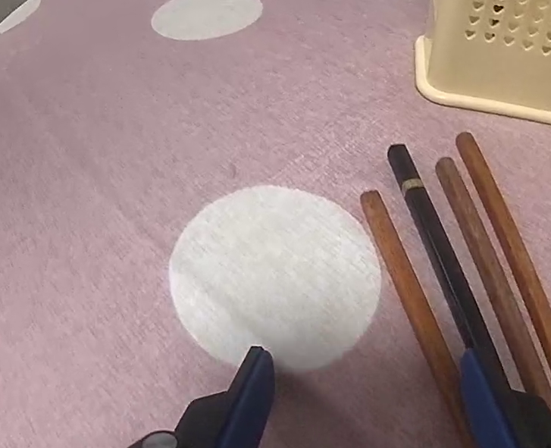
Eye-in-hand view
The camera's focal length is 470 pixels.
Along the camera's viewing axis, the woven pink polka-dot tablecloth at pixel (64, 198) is 175mm out.
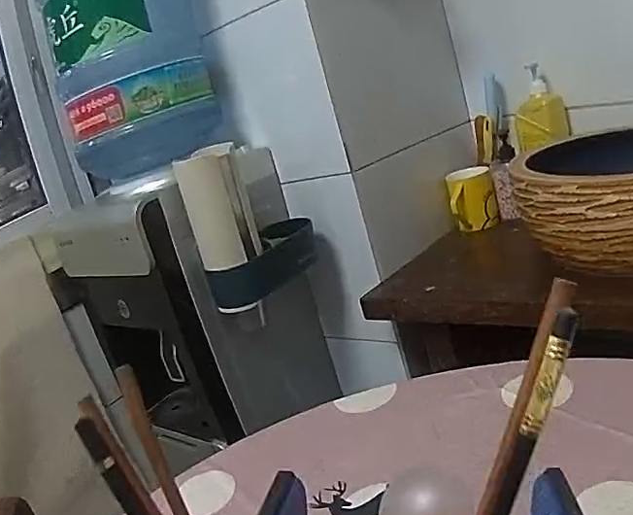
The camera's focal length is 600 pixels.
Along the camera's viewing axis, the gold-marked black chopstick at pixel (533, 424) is 173mm out.
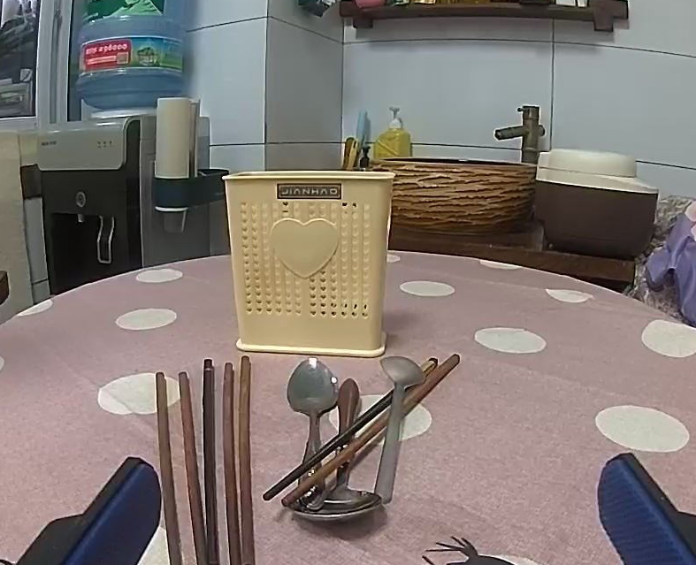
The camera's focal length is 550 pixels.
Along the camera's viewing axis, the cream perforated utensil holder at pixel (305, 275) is 458mm out.
